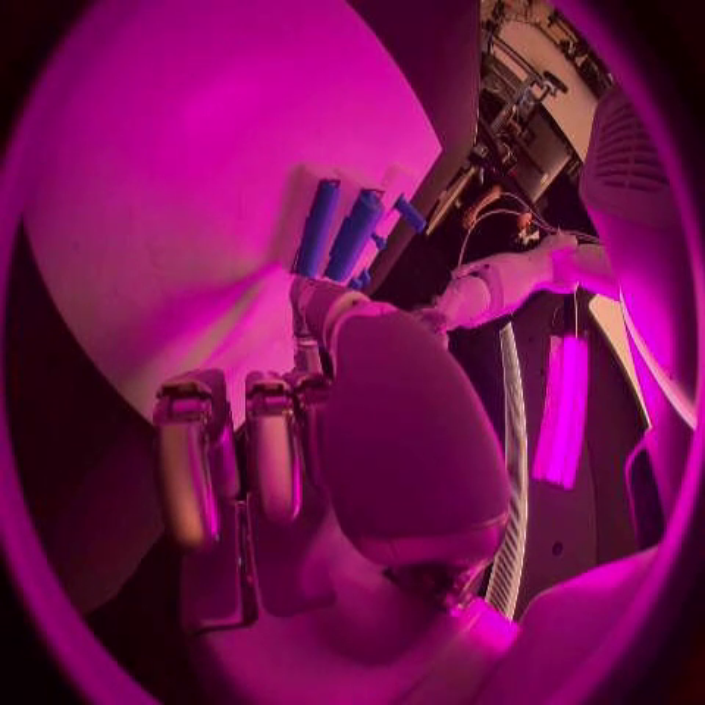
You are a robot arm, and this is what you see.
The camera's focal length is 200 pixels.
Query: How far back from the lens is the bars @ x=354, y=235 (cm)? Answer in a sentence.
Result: The bars @ x=354, y=235 appears at a camera distance of 13 cm.
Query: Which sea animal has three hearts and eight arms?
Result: An octopus
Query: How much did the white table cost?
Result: I can't tell from the photo what the table cost.
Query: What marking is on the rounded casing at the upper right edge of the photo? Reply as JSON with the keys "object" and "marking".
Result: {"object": "rounded casing", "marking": "a row of parallel slots, like a vent"}
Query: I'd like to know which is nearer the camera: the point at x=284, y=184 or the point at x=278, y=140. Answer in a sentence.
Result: Measured from the camera, the closer of the point at x=284, y=184 and the point at x=278, y=140 is the point at x=278, y=140.
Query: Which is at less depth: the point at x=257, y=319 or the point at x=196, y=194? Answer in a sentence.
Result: Between the point at x=257, y=319 and the point at x=196, y=194, the lens is nearest to the point at x=196, y=194.
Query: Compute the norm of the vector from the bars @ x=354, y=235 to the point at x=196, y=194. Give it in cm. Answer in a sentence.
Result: distance from the bars @ x=354, y=235 to the point at x=196, y=194 is roughly 10 cm
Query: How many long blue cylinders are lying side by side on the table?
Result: There are two long blue cylinders side by side.
